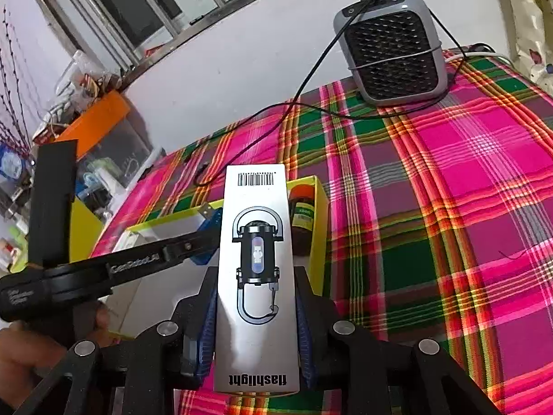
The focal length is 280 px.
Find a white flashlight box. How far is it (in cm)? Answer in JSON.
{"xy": [257, 351], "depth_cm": 8.9}
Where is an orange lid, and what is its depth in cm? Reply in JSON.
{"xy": [105, 113], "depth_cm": 58.6}
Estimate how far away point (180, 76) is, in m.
0.649
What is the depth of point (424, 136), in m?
0.245
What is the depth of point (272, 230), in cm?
11.8
